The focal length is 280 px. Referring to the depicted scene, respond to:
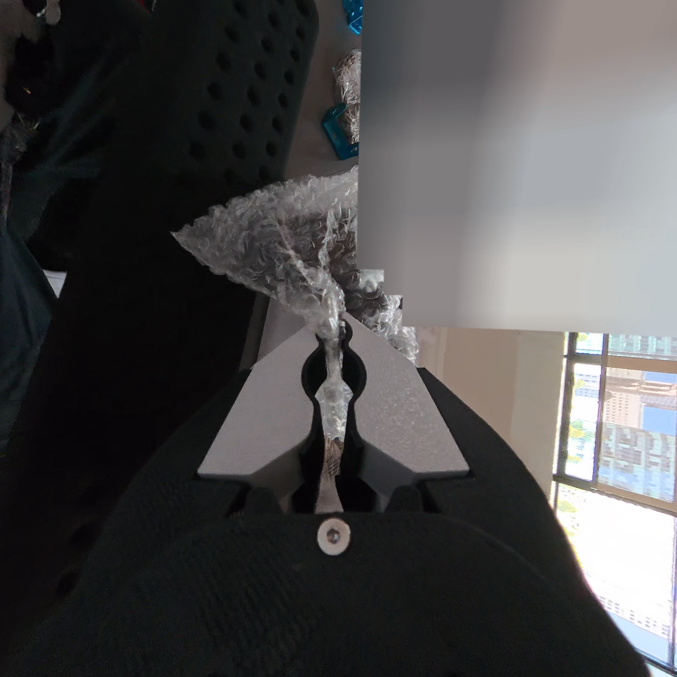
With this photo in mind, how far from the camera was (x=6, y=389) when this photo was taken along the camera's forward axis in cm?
24.9

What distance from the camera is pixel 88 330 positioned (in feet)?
0.450

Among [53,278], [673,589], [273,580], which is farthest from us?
[673,589]

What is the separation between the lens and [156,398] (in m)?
0.163

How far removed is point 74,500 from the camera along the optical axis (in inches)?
5.38

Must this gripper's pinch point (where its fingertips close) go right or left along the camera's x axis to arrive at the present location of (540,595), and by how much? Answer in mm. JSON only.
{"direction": "right", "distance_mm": 32}

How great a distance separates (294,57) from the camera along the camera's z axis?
23.1 cm

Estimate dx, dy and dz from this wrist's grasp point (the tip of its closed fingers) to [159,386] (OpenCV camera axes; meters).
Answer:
(-0.102, 0.041, 0.010)

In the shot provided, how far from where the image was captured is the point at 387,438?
7.2 cm

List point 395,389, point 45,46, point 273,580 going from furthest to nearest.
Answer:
1. point 45,46
2. point 395,389
3. point 273,580

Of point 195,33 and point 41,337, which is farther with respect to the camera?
point 41,337

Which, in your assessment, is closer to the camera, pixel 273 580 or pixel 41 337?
pixel 273 580

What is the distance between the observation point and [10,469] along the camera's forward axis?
124 mm

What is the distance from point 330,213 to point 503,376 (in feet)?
1.894

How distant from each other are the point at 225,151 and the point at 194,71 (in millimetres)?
40

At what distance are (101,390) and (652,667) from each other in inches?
166.70

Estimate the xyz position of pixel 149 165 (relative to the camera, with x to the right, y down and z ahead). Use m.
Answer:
(-0.101, -0.092, 0.151)

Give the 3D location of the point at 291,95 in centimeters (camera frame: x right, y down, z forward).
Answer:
(-3.8, -19.3, 22.5)

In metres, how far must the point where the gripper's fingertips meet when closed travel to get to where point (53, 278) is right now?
0.527

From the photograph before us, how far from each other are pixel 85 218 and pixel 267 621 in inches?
7.23

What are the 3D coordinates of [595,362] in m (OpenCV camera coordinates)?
(2.578, 0.239, 2.851)

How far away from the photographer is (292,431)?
74 mm

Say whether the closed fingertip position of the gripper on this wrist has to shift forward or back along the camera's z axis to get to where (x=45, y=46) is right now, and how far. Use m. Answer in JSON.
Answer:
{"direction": "forward", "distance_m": 0.051}

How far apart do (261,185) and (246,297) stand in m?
0.083

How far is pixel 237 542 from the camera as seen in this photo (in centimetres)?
4.9

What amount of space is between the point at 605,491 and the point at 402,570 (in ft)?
12.578

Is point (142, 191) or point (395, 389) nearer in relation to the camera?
point (395, 389)
